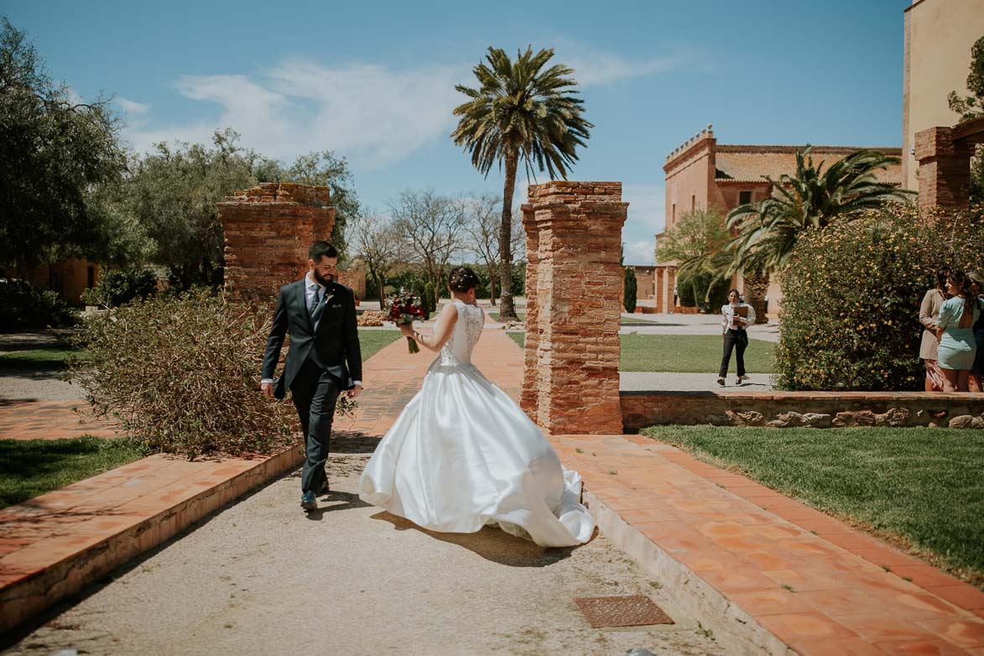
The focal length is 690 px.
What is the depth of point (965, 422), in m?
7.723
